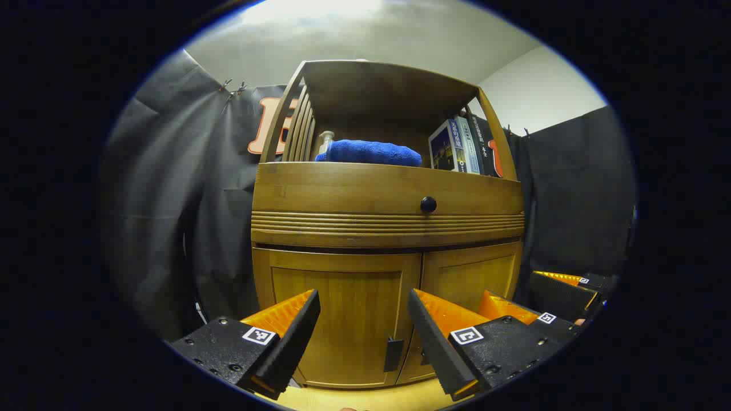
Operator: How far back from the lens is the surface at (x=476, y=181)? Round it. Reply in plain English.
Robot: The surface at (x=476, y=181) has a depth from the camera of 0.28 m.
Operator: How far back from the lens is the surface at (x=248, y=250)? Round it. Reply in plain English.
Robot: The surface at (x=248, y=250) has a depth from the camera of 0.53 m.
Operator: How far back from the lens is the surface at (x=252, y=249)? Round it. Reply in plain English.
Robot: The surface at (x=252, y=249) has a depth from the camera of 0.23 m.
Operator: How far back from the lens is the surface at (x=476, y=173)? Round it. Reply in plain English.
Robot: The surface at (x=476, y=173) has a depth from the camera of 0.42 m.
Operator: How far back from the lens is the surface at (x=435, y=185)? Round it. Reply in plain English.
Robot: The surface at (x=435, y=185) has a depth from the camera of 0.27 m.
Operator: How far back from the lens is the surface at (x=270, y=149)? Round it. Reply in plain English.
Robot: The surface at (x=270, y=149) has a depth from the camera of 0.29 m.
